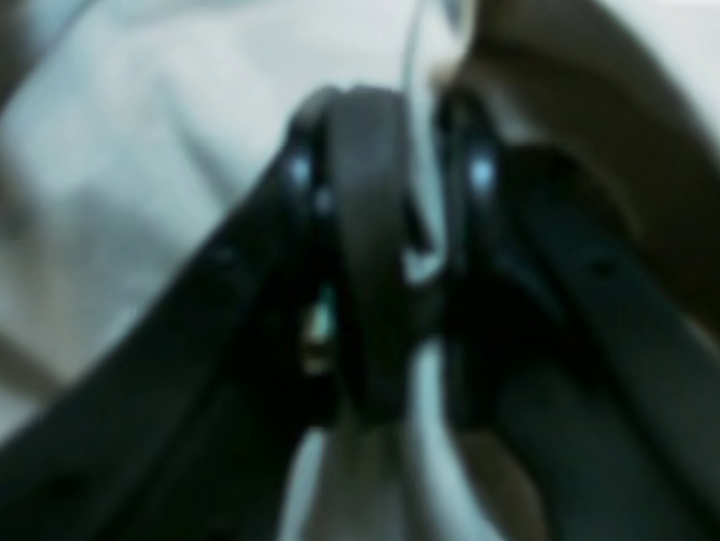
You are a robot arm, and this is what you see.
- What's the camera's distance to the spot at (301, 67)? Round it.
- Roughly 19 cm.
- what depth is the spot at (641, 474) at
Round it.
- Maybe 6 cm.
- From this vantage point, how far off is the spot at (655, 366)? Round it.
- Its depth is about 7 cm.
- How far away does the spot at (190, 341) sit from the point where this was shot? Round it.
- The camera is 8 cm from the spot at (190, 341).
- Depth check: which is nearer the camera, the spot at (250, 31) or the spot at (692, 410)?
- It looks like the spot at (692, 410) is nearer.
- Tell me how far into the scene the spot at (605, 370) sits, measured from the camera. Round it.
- I'd estimate 7 cm.
